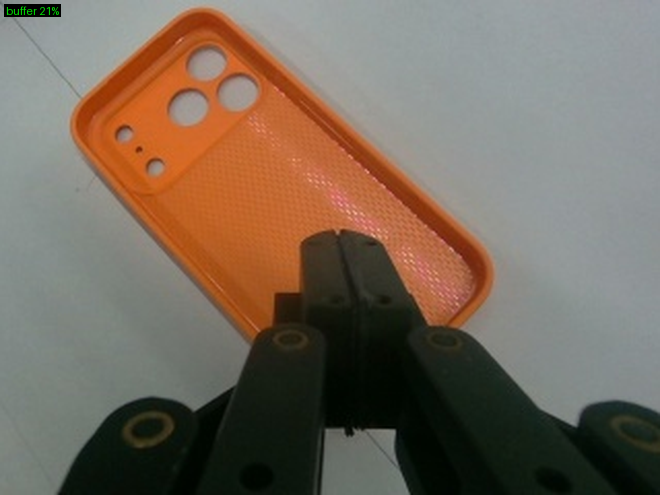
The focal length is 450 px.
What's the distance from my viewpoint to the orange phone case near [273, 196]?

16.4 cm.

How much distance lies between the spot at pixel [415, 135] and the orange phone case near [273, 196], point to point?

5.8 cm.

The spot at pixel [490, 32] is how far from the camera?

17.8 cm.

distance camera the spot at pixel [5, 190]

17.0 cm.

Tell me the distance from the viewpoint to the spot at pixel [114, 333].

15.6 cm.

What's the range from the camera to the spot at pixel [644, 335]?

15.1 cm.

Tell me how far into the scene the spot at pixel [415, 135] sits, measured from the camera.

17.0 cm.

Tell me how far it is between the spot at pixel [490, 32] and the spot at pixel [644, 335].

12.2 cm.

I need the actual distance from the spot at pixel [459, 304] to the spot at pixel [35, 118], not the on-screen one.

18.2 cm.

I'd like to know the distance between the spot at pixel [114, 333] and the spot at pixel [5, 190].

7.7 cm.

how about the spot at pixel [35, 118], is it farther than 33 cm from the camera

No.

